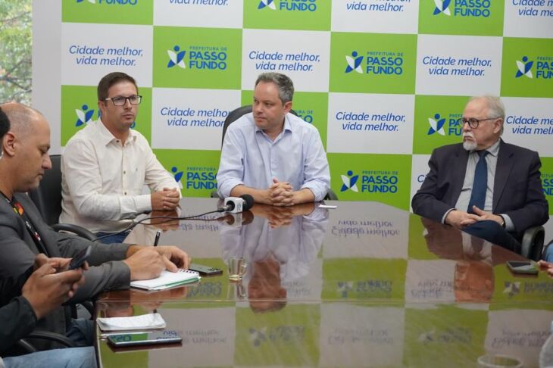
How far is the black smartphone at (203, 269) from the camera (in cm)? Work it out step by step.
Edges: (189, 266), (221, 274)
Actual size across the line of sight ~ 9.5 cm
Apparent size = sqrt((221 - 189)**2 + (274 - 266)**2) = 33 px
Focal length ~ 750 px
Distance = focal length * actual size / apparent size = 750 * 9.5 / 33 = 215.9 cm
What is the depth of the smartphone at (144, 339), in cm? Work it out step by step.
Edges: (107, 341), (181, 336)
Actual size across the line of sight ~ 14.6 cm
Apparent size = sqrt((181 - 107)**2 + (341 - 336)**2) = 74 px
Distance = focal length * actual size / apparent size = 750 * 14.6 / 74 = 148.0 cm
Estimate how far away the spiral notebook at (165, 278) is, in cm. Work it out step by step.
Edges: (131, 287), (198, 272)
Actual size across the line of sight ~ 18.4 cm
Apparent size = sqrt((198 - 131)**2 + (287 - 272)**2) = 69 px
Distance = focal length * actual size / apparent size = 750 * 18.4 / 69 = 200.0 cm
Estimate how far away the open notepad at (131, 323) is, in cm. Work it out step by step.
Edges: (97, 324), (164, 320)
Actual size across the line of sight ~ 14.4 cm
Apparent size = sqrt((164 - 97)**2 + (324 - 320)**2) = 67 px
Distance = focal length * actual size / apparent size = 750 * 14.4 / 67 = 161.2 cm
